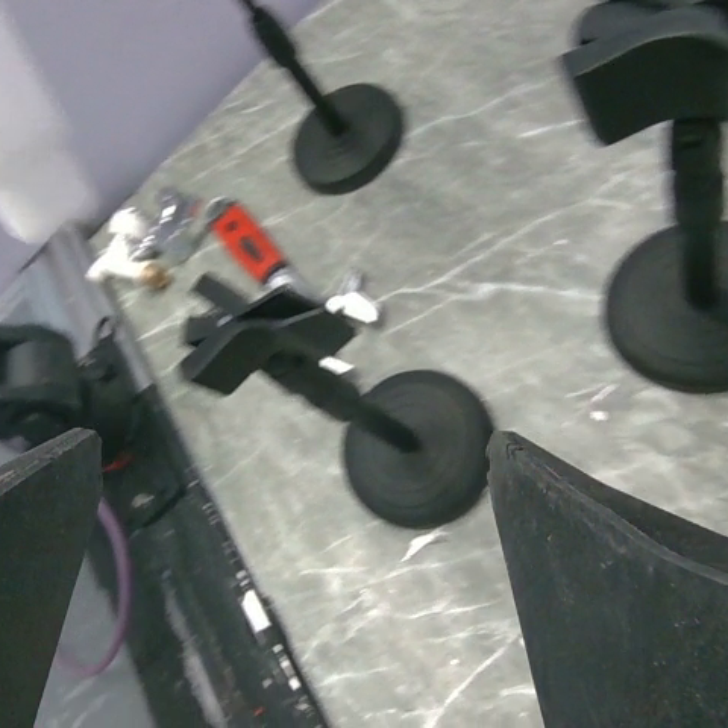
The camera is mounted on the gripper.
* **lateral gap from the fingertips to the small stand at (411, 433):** right by 6.8 cm
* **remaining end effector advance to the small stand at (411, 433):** 16.2 cm
